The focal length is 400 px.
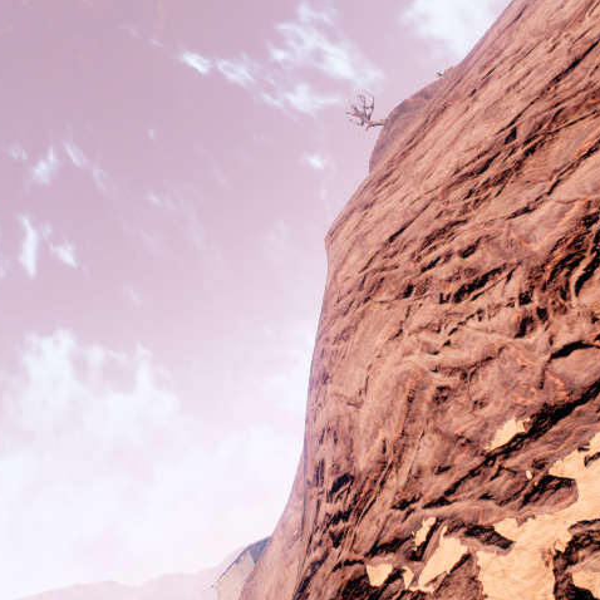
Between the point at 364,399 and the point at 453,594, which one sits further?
the point at 364,399

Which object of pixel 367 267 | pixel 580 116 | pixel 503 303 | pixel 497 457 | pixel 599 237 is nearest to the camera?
pixel 497 457

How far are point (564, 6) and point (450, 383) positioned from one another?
6.96 meters

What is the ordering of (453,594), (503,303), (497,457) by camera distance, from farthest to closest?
(503,303) > (497,457) > (453,594)

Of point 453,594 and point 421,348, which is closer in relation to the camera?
point 453,594

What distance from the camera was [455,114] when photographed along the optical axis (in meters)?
8.30

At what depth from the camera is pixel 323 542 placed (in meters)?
4.98

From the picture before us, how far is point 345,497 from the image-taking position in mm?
4870

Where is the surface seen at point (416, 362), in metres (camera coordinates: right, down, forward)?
(1.32, 0.70, 4.61)

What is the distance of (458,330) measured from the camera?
4.19 metres

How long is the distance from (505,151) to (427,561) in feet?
16.6

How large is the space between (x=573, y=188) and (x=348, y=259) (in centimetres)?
504

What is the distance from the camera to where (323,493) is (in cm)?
569

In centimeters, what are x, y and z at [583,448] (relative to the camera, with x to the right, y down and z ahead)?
(154, 81, 224)

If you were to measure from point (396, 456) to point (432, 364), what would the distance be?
1041 mm

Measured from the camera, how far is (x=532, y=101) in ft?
19.0

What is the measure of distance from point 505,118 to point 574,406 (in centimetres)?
519

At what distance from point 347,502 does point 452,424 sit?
1.89m

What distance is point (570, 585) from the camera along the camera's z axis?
169 cm

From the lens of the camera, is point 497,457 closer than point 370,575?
Yes

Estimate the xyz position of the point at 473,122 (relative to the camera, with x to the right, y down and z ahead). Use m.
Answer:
(3.05, -3.12, 7.17)

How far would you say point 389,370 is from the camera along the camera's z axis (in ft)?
16.2

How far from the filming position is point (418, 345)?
15.3ft
